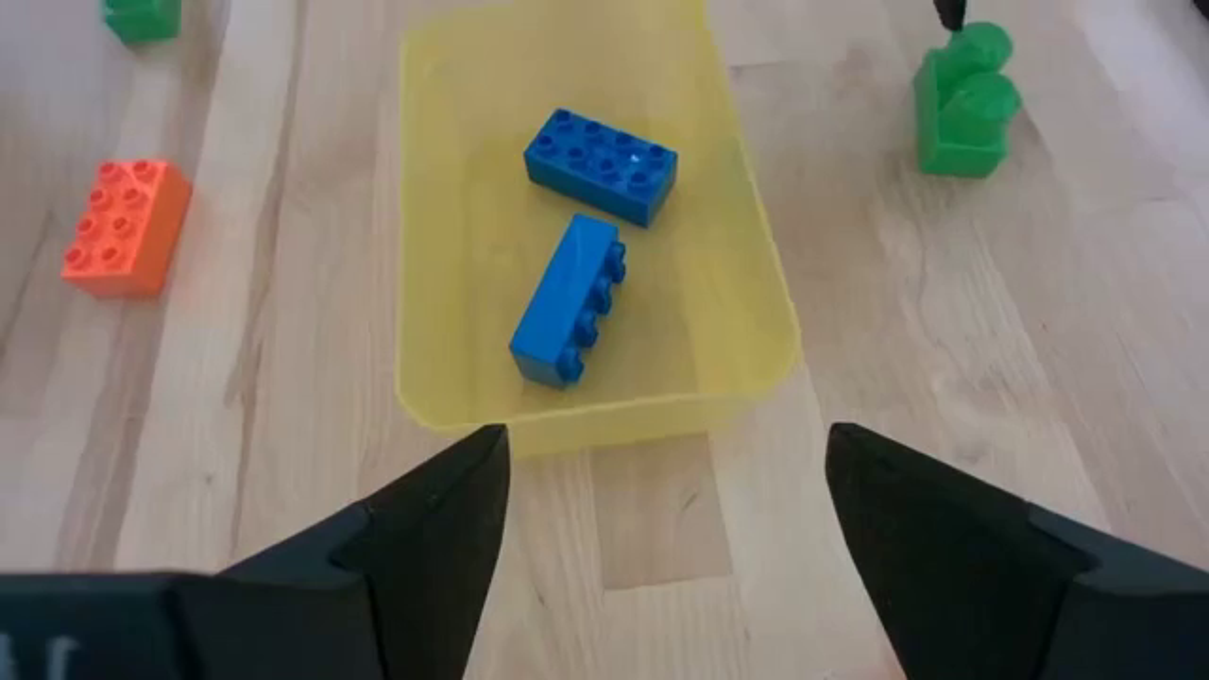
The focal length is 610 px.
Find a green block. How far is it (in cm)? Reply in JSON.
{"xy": [968, 97], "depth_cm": 26.3}
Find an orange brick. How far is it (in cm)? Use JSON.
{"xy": [127, 229], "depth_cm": 26.7}
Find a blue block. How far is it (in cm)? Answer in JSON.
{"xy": [601, 167], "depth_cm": 26.9}
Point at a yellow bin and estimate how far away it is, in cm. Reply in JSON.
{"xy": [614, 59], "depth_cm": 27.9}
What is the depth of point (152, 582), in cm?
3.5
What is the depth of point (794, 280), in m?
0.268
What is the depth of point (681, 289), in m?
0.268
